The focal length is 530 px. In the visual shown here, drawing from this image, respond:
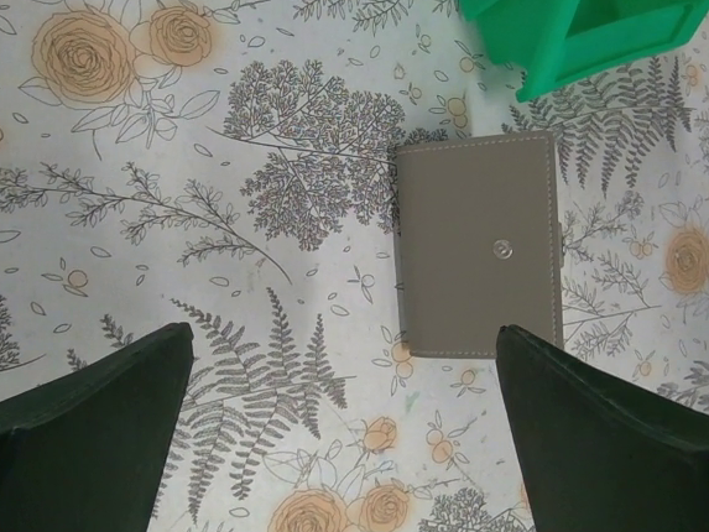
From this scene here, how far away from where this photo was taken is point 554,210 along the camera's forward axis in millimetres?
239

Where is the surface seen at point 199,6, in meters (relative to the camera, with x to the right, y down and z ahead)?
(-0.070, -0.116, 0.237)

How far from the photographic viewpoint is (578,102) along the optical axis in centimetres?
31.5

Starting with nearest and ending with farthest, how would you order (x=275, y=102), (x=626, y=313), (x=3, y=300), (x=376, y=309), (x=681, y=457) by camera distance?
(x=681, y=457) → (x=3, y=300) → (x=275, y=102) → (x=376, y=309) → (x=626, y=313)

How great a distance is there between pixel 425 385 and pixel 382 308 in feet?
0.158

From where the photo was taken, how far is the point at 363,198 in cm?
26.8

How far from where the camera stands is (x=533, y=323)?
0.244 meters

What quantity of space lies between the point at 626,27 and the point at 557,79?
4.6 centimetres

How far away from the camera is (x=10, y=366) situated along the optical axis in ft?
0.704

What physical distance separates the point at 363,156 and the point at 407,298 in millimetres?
75

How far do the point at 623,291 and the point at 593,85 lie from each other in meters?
0.127

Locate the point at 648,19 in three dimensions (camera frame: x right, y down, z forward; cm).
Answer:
(15.4, -12.9, 27.5)

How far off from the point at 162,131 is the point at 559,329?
0.198m

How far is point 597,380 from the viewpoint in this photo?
0.101m

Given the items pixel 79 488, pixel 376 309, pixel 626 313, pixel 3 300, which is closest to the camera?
pixel 79 488

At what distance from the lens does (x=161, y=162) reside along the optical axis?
0.233m

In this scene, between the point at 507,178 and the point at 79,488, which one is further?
the point at 507,178

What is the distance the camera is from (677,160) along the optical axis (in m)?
0.345

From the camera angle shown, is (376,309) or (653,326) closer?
(376,309)

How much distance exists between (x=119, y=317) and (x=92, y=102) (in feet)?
0.302

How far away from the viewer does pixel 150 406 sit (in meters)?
0.118

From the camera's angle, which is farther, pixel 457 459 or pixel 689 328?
pixel 689 328

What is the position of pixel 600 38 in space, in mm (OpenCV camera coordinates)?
(124, -115, 267)
